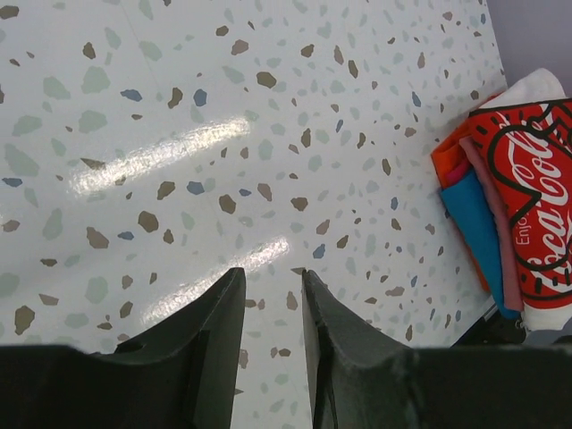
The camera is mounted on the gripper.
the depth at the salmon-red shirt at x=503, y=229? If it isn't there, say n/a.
416mm.
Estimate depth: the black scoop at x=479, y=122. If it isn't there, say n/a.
n/a
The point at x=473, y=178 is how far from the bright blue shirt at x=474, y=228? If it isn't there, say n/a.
62mm.
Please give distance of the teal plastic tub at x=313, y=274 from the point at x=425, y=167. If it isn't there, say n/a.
n/a
